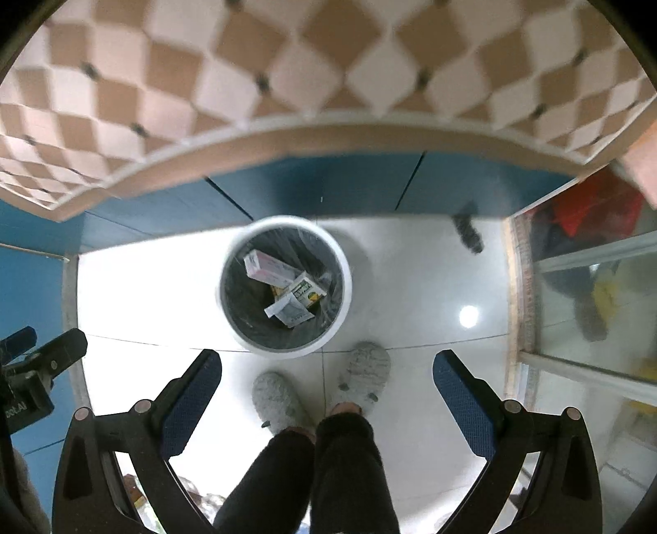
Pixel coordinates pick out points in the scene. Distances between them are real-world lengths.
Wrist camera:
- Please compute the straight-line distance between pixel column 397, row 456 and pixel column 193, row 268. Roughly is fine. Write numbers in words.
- Eighty-seven centimetres.
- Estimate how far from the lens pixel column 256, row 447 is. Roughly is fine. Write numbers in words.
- Sixty-four centimetres.
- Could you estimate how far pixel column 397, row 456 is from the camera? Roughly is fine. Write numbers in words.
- Sixty-one centimetres.
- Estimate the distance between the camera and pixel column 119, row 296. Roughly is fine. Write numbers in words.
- Seventy-three centimetres.
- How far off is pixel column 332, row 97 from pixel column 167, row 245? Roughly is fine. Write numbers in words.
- Seventy-nine centimetres.
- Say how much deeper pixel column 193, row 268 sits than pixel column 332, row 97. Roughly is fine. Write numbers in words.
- Fifty-five centimetres.
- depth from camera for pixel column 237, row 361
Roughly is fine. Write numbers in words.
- Sixty-eight centimetres.
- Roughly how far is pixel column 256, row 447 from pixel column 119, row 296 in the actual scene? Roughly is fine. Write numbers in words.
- Seventy-five centimetres.
